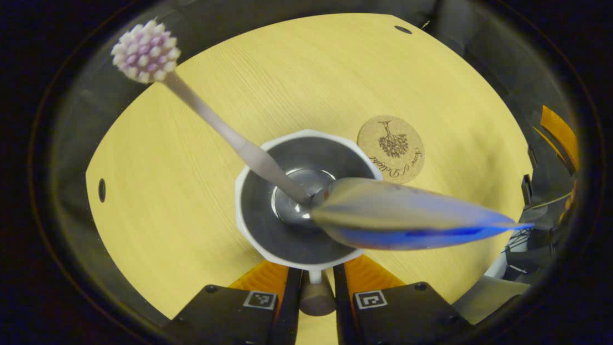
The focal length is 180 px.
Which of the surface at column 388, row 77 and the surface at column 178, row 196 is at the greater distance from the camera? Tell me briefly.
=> The surface at column 388, row 77, it's more distant.
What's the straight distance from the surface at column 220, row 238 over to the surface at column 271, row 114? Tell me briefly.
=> Somewhere around 0.164 metres.
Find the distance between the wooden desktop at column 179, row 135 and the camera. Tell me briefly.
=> Approximately 0.175 metres.
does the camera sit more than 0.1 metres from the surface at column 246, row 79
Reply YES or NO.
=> YES
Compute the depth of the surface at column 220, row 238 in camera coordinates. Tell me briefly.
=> 0.163 metres or so.
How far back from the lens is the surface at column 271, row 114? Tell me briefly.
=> That's 0.178 metres.
